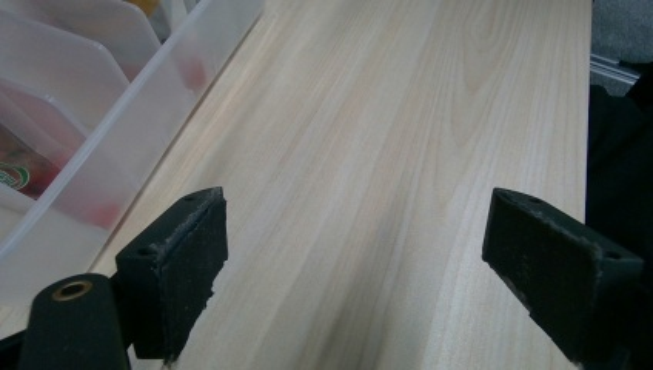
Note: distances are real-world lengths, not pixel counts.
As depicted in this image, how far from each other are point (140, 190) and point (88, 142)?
0.052 meters

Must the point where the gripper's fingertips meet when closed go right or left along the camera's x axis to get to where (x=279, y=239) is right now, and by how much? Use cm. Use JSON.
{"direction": "left", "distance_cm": 3.1}

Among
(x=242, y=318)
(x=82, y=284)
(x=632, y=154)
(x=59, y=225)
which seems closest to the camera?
(x=82, y=284)

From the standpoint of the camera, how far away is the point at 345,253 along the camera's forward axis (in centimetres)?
15.1

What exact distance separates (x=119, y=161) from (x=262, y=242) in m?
0.066

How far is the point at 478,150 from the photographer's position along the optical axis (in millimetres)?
179

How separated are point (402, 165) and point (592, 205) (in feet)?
0.498

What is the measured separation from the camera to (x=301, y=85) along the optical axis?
7.71 inches

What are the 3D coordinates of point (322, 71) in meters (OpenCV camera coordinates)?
(-0.002, -0.068, 0.201)

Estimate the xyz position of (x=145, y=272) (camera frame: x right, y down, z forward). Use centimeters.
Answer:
(-3.4, 1.6, 6.2)

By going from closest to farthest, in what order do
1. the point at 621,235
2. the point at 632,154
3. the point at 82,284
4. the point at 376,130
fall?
the point at 82,284 < the point at 376,130 < the point at 621,235 < the point at 632,154

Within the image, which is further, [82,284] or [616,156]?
[616,156]

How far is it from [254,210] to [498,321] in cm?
11.7

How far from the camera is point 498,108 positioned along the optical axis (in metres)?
0.193

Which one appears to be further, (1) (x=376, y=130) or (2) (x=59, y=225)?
(1) (x=376, y=130)

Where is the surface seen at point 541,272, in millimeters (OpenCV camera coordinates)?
(49, 20, 76)

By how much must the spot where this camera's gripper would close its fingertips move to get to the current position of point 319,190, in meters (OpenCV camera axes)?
(-0.013, -0.005, 0.051)

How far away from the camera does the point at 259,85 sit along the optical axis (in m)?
0.194

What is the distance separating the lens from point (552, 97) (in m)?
0.200

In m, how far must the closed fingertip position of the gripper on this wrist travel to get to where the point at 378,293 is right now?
0.051

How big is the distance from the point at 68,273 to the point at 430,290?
0.145 meters

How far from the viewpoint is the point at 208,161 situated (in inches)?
6.67

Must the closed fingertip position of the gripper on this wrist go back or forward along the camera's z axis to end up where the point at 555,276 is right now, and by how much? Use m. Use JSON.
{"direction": "back", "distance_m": 0.041}

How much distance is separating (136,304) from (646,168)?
0.308 m

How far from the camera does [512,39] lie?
0.732ft

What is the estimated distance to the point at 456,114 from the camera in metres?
0.190
